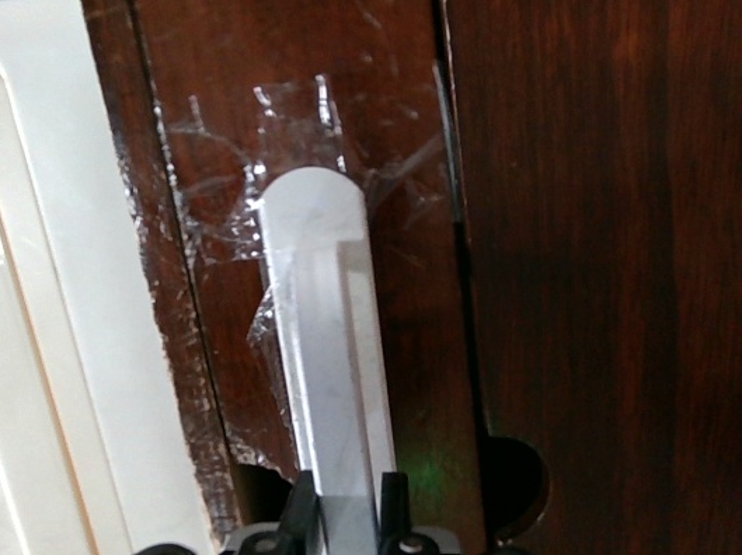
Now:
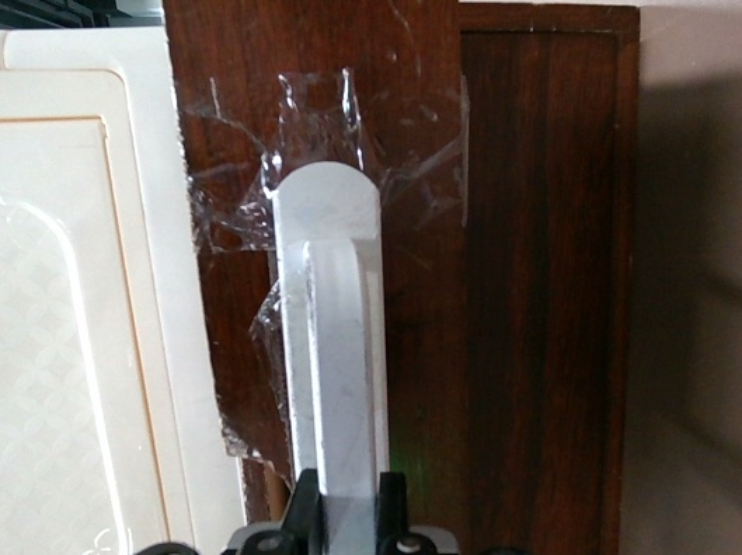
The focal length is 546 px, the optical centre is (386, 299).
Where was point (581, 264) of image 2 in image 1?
[727, 303]
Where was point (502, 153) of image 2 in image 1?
[594, 139]
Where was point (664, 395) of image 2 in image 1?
out of view
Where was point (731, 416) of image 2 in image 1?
out of view
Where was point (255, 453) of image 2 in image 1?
moved
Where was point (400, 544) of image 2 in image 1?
on the gripper
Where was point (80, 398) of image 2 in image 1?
[0, 532]
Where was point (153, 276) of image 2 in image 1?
[80, 360]
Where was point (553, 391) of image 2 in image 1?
[686, 495]
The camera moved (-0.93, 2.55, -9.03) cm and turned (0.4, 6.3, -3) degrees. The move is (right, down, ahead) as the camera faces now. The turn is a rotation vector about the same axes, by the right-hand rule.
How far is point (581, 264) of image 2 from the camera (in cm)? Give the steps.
Same point in image 1: (727, 303)
Lens distortion: small
With the camera's turn undone = (727, 303) rotated by (-0.4, -6.3, 3) degrees = (648, 322)
Shift in x = 648 - 581 = 67 px
Pixels from centre = 648 - 386 = 262 px
Depth = (focal length * move right - pixels from centre * move ahead) / shift = (546 * (-0.93) - 262 * (-9.03)) / 67 = (-507.78 - (-2365.86)) / 67 = 1858.08 / 67 = 27.7 cm
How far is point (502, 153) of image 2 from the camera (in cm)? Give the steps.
Same point in image 1: (594, 139)
Lens distortion: small
With the camera's turn undone = (594, 139) rotated by (-0.4, -6.3, 3) degrees = (535, 158)
Shift in x = 535 - 502 = 33 px
Pixels from centre = 535 - 386 = 149 px
Depth = (focal length * move right - pixels from centre * move ahead) / shift = (546 * (-0.93) - 149 * (-9.03)) / 33 = (-507.78 - (-1345.47)) / 33 = 837.69 / 33 = 25.4 cm
